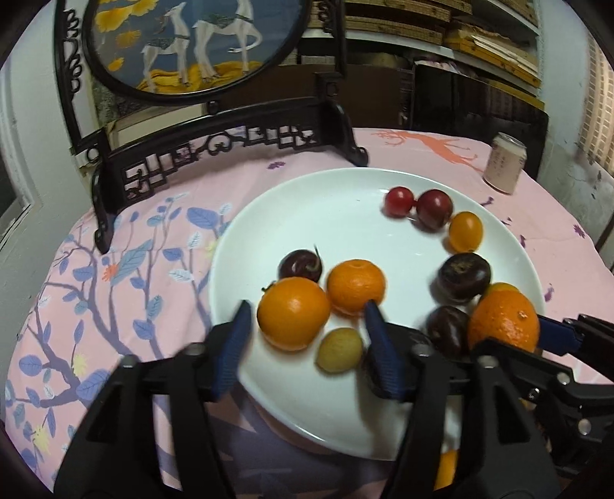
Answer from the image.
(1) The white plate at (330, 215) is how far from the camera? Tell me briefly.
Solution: 8.9 in or so.
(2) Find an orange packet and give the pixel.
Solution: I'd need a view that shows the orange packet, and this one doesn't.
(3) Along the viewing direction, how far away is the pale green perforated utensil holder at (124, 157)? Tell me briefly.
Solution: I can't find the pale green perforated utensil holder in this picture.
